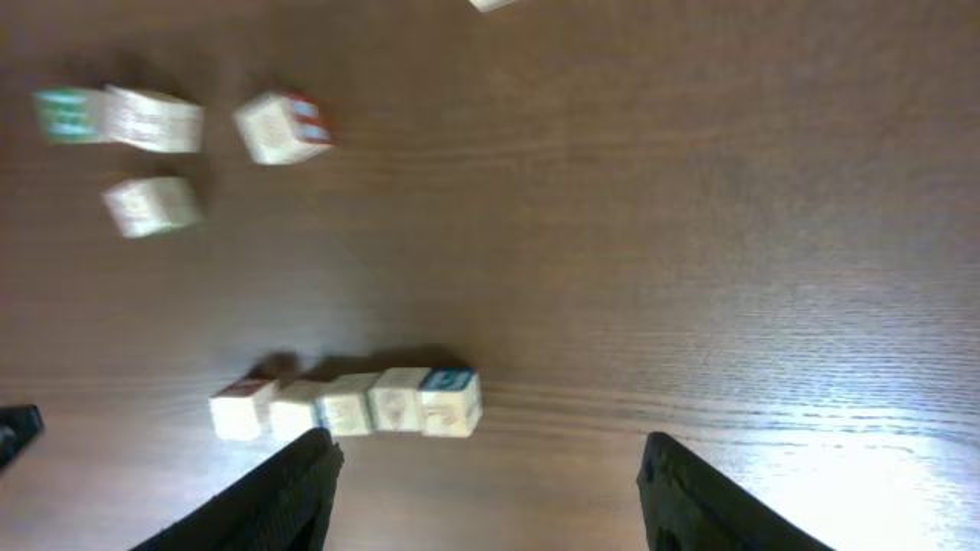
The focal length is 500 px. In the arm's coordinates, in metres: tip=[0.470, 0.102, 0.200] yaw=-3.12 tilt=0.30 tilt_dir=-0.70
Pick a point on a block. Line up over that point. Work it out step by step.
Block: pixel (395, 404)
Going straight down, the gripper lands at: (567, 256)
Offset right in the image ~ -0.098 m
Offset up in the image ~ -0.091 m
Image right, in the arm's axes = (cos(yaw), sin(yaw)) = (cos(-3.12), sin(-3.12)) = (-1.000, -0.022)
Image up, in the arm's axes = (-sin(yaw), cos(yaw)) = (0.022, -1.000)
Move = offset right * image right + offset up * image up = -0.098 * (-1.000, -0.022) + (-0.091) * (0.022, -1.000) = (0.096, 0.093) m
Target = tip + move = (0.470, 0.102) + (0.096, 0.093) = (0.566, 0.195) m
Distance to move = sqrt(0.096**2 + 0.093**2) = 0.134 m
Lined up before moving (within 0.02 m)? 0.134 >= 0.02, so no
